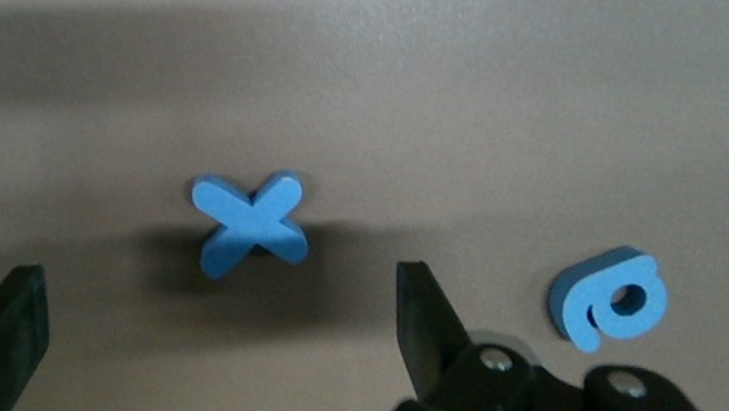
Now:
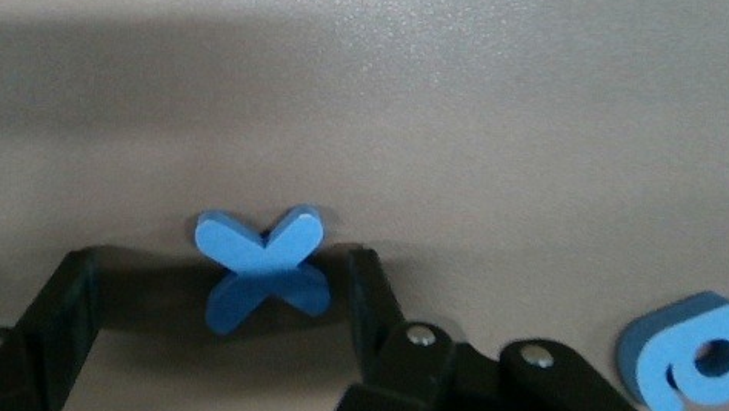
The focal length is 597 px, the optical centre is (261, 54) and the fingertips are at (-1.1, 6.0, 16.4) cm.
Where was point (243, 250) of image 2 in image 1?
[234, 207]
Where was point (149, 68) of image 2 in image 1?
[154, 51]
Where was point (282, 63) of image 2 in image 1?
[268, 49]
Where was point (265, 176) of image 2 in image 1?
[252, 145]
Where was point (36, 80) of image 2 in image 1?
[54, 61]
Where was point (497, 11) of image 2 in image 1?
[454, 6]
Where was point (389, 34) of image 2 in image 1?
[361, 25]
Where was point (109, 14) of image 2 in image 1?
[119, 4]
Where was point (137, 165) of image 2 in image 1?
[141, 134]
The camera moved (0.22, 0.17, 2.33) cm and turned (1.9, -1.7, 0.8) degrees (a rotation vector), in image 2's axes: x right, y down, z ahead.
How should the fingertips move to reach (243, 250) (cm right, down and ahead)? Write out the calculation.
In image 1: (234, 207)
Lens distortion: small
Without the rotation = (234, 207) rotated by (-1.9, 1.7, -0.8) degrees = (254, 228)
Disparity in y = 228 - 250 = -22 px
Pixels from centre = 228 - 54 = 174 px
Depth = (focal length * move down - pixels from centre * move ahead) / disparity = (597 * 0.17 - 174 * 2.33) / (-22) = (101.49 - 405.42) / (-22) = -303.93 / (-22) = 13.8 cm
Right of the camera = (x - centre x) * depth / focal length = (243 - 261) * 13.8 / 597 = -0.4 cm
Down from the camera = (y - centre y) * depth / focal length = (250 - 54) * 13.8 / 597 = 4.5 cm
Offset = (right, down, depth) - fingertips = (-0.4, 4.5, 13.8) - (-1.1, 6.0, 16.4) = (0.7, -1.5, -2.6) cm
Between the fingers? maybe
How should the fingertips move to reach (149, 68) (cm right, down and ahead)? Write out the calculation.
In image 1: (154, 51)
Lens distortion: small
Without the rotation = (154, 51) rotated by (-1.9, 1.7, -0.8) degrees = (172, 72)
Disparity in x = 172 - 149 = 23 px
Pixels from centre = 172 - 261 = -89 px
Depth = (focal length * move right - pixels from centre * move ahead) / disparity = (597 * 0.22 - (-89) * 2.33) / 23 = (131.34 - (-207.37)) / 23 = 338.71 / 23 = 14.7 cm
Right of the camera = (x - centre x) * depth / focal length = (149 - 261) * 14.7 / 597 = -2.8 cm
Down from the camera = (y - centre y) * depth / focal length = (68 - 54) * 14.7 / 597 = 0.3 cm
Offset = (right, down, depth) - fingertips = (-2.8, 0.3, 14.7) - (-1.1, 6.0, 16.4) = (-1.7, -5.7, -1.7) cm
Between the fingers? no
